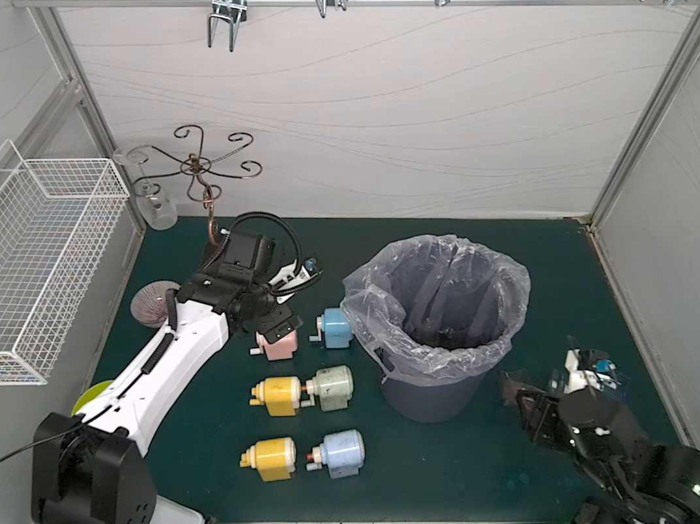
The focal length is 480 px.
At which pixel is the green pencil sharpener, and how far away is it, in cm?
(334, 386), 85.9 cm
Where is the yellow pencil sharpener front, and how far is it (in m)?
(274, 459), 0.774 m
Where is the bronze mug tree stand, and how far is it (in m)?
(202, 170), 0.889 m
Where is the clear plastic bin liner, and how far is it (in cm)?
(426, 308), 87.6 cm
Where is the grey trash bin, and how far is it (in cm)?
(442, 403), 90.0 cm
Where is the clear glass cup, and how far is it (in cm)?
(153, 205), 99.2 cm
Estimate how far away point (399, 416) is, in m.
0.90
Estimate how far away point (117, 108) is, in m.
1.01
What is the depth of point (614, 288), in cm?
114.5
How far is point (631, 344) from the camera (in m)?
1.01
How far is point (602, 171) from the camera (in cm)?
116.3
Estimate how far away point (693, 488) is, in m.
0.48
